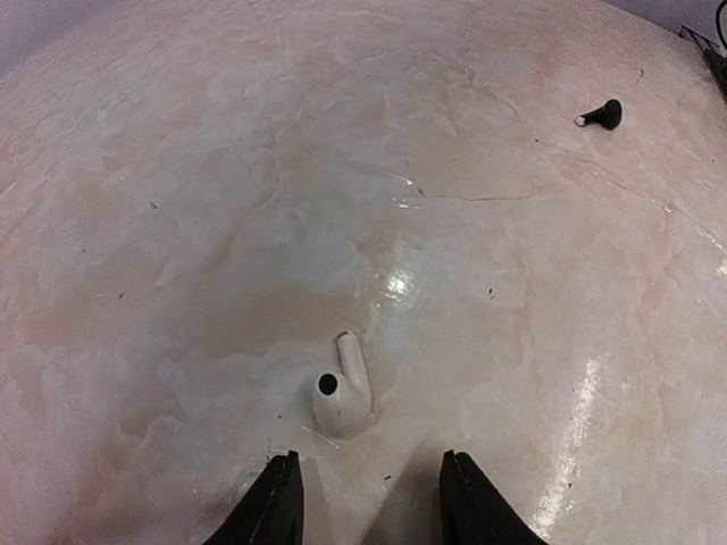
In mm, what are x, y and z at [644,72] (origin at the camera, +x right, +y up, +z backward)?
(235, 169, -250)

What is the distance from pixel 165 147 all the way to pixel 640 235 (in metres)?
0.229

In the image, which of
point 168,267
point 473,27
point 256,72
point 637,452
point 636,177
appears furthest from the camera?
point 473,27

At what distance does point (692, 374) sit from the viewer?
0.110 metres

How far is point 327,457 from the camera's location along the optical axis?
0.102m

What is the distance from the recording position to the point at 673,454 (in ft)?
0.312

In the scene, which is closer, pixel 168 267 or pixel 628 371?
pixel 628 371

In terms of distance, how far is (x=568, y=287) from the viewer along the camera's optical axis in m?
0.132

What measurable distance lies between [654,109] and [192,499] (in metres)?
0.331

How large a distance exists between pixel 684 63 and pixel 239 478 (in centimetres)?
49.8

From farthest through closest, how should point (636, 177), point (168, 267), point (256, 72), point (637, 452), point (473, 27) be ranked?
point (473, 27) > point (256, 72) > point (636, 177) > point (168, 267) > point (637, 452)

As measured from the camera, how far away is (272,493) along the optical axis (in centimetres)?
7.5

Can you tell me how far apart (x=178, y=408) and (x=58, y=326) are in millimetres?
66

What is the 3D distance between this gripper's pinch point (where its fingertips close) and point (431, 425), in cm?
2.3

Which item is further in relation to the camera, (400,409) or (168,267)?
(168,267)

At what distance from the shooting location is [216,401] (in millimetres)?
110

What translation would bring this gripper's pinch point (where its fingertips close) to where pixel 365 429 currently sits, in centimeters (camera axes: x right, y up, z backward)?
(-0.1, 0.7, -1.2)

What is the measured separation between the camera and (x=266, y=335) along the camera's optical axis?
12.3cm

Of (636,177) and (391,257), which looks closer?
(391,257)

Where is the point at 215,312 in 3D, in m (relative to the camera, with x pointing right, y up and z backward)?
(-0.050, -0.013, -0.127)

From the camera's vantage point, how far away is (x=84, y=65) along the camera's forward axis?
26.3 cm

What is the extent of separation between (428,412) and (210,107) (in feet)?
0.624

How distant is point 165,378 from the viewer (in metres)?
0.113

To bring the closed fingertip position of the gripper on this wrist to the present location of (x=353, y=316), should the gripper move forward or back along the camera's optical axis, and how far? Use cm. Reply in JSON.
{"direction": "forward", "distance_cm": 3.2}

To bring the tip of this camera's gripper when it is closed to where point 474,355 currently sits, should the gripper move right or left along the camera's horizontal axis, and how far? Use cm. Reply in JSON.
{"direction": "right", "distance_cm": 3.2}

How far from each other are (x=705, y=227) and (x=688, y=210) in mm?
13

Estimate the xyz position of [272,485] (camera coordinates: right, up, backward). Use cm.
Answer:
(-2.0, -4.6, -7.7)
